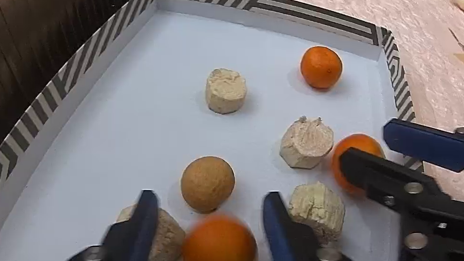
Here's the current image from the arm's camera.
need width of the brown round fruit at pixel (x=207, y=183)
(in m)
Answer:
Something like 0.029 meters.
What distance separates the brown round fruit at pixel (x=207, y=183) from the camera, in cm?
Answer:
13.7 centimeters from the camera.
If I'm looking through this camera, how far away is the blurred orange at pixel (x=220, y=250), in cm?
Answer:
It's roughly 10.8 centimeters from the lens.
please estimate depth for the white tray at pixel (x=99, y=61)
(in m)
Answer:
Roughly 0.206 meters from the viewpoint.
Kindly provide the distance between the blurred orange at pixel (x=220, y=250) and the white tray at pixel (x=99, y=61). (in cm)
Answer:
Around 16.4 centimeters, point to point.
